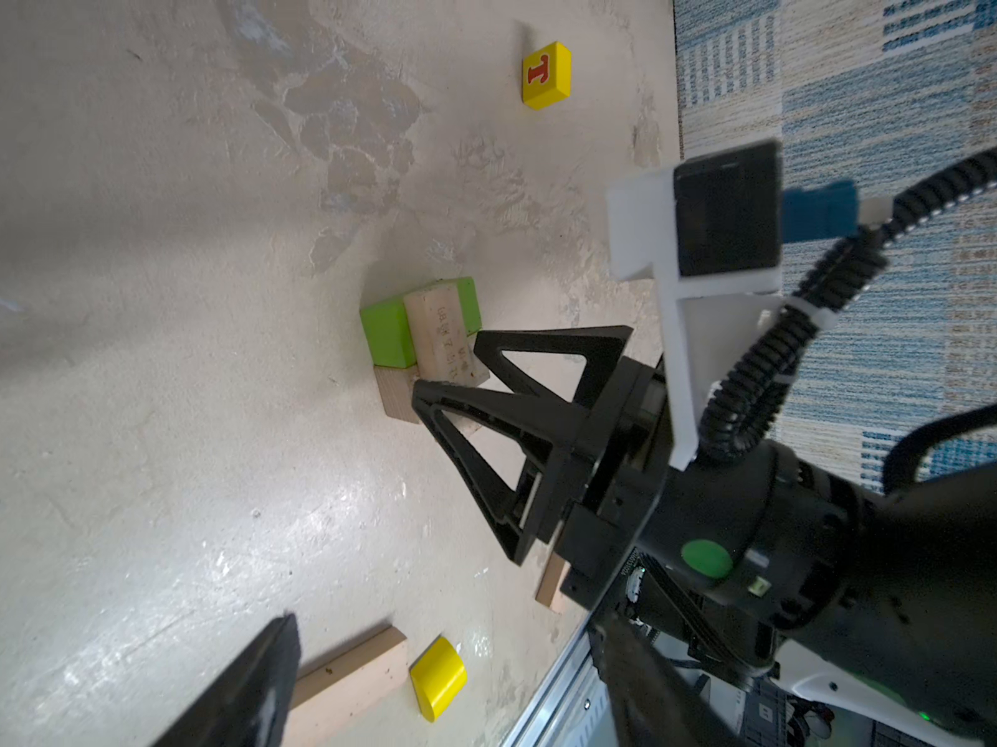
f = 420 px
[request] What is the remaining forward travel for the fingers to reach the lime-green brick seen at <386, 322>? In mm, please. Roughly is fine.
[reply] 135 mm
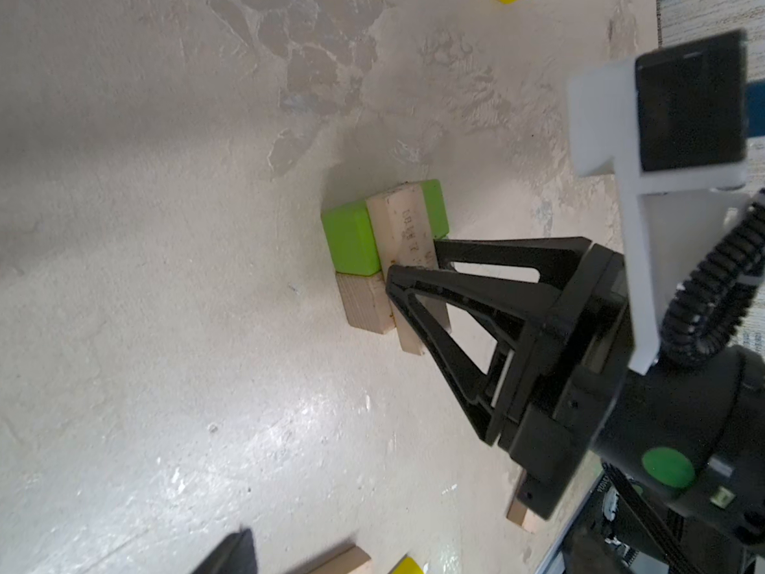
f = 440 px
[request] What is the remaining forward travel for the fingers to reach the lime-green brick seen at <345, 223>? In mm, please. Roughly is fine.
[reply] 135 mm
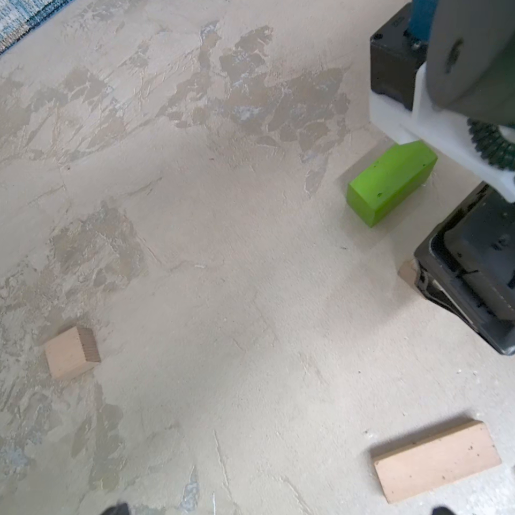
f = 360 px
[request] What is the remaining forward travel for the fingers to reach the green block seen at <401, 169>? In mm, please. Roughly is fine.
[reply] 206 mm
